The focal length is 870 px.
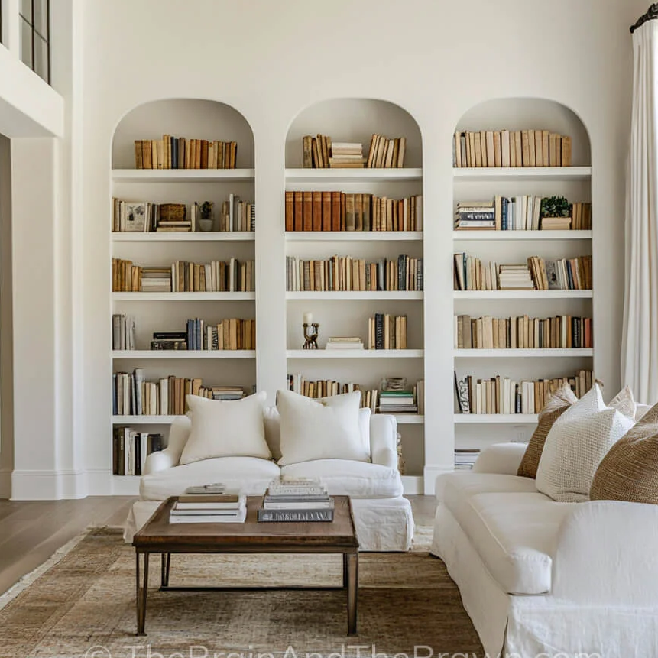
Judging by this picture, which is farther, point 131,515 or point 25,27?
point 25,27

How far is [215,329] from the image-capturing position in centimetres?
638

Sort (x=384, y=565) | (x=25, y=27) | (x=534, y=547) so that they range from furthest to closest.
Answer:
(x=25, y=27) > (x=384, y=565) > (x=534, y=547)

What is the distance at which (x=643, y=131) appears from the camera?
5869 mm

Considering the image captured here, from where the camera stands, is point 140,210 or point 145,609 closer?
point 145,609

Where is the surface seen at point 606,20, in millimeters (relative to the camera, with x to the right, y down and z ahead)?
(1998, -2223, 6263)

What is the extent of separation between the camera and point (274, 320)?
6259 mm

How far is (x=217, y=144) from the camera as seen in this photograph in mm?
6365

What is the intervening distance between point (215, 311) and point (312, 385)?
947mm

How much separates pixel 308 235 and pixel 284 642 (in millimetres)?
3659

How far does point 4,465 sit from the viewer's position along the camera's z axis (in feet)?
20.3

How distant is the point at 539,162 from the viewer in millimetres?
6308

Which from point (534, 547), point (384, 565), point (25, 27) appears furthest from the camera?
point (25, 27)

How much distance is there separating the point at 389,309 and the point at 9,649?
410 cm

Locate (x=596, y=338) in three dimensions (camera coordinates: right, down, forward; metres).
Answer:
(1.91, 0.07, 6.20)

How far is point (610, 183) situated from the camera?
6223 mm

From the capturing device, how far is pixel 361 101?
657cm

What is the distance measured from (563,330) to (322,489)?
3.27 meters

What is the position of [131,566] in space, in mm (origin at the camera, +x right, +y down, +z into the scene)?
(-937, 1130, 4146)

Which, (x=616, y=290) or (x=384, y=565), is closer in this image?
(x=384, y=565)

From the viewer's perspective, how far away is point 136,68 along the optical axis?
6325 mm

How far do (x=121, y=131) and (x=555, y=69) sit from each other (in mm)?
3237

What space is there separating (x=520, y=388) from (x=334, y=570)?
2.73 metres
